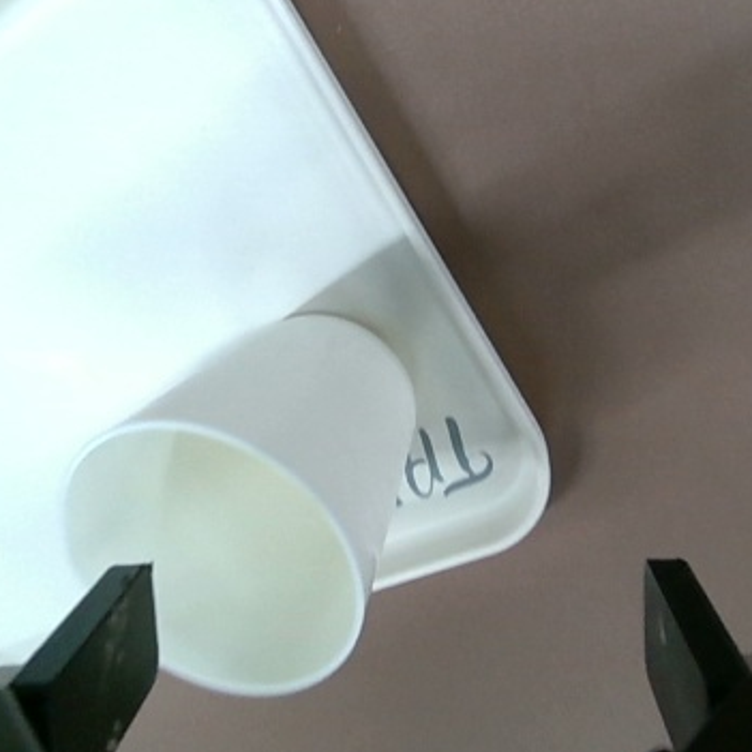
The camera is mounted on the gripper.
Operator: Seen from the wrist camera, if a straight sideways move brings the gripper against the cup near (247, 483), which side of the cup near (247, 483), left or right, gets touched?
Robot: right
Operator: To close the horizontal gap between the cup near (247, 483) and the gripper by moving only the cup near (247, 483), should it be shifted right or left?
Robot: right
